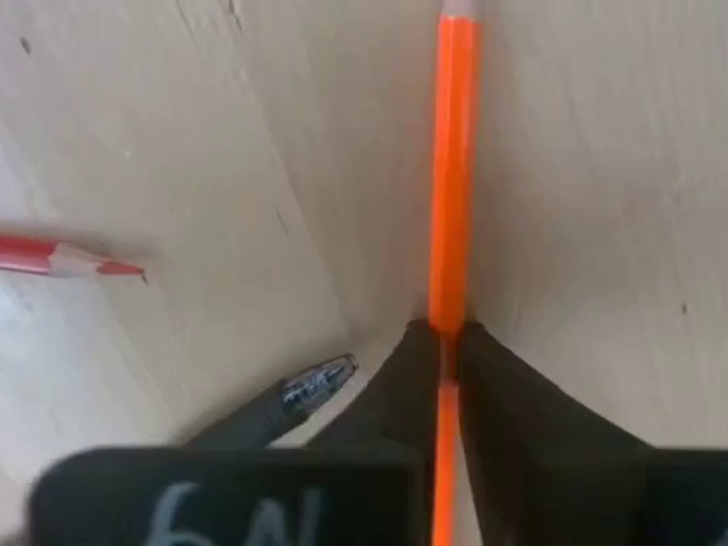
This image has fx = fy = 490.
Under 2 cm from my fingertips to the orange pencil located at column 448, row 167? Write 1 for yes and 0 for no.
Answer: 0
